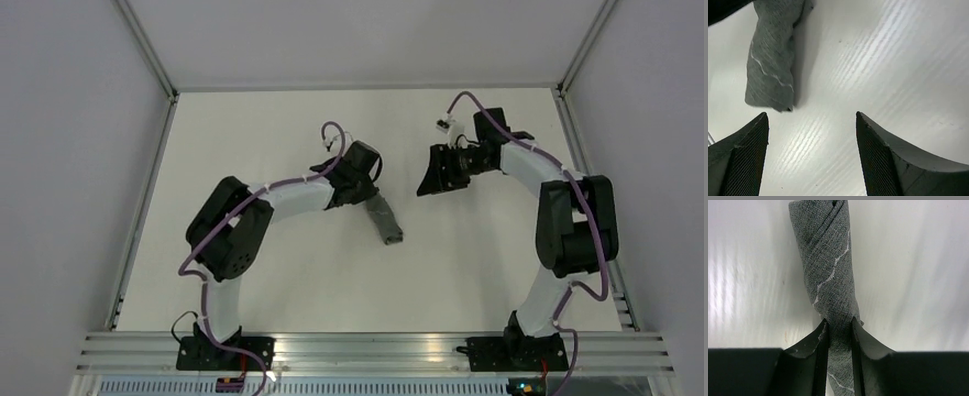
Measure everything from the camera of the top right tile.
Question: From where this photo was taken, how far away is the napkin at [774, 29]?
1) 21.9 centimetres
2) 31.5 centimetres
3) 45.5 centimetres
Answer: 1

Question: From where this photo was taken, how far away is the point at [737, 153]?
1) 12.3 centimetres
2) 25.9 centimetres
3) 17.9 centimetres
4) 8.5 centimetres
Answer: 4

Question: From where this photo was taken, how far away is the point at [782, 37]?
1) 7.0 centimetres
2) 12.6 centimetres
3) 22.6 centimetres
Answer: 3

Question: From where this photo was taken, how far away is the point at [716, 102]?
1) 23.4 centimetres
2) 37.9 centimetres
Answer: 2

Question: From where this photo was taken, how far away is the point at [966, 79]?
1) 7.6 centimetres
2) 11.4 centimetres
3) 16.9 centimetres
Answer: 3

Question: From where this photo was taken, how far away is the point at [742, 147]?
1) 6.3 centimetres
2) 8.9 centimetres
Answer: 2

